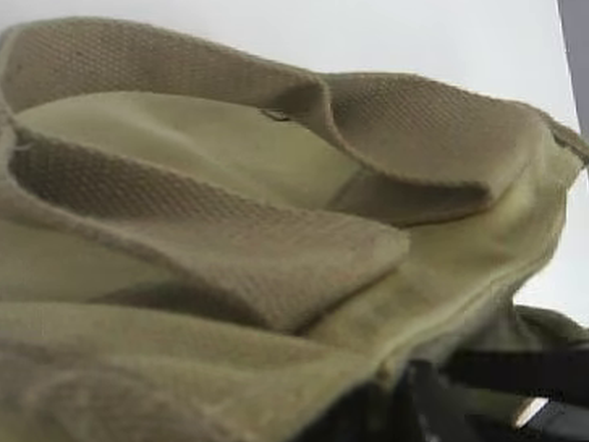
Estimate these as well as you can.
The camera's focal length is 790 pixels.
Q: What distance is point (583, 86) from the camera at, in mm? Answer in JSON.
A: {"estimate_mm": 743}
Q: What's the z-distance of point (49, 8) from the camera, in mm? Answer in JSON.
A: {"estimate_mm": 247}
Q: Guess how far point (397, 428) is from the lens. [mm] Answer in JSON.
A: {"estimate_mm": 98}
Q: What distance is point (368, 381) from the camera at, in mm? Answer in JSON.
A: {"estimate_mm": 106}
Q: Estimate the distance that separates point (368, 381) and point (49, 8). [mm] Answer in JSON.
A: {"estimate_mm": 184}
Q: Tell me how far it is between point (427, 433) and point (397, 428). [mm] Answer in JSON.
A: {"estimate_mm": 6}
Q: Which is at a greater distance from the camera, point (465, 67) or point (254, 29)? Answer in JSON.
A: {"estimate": "point (465, 67)"}
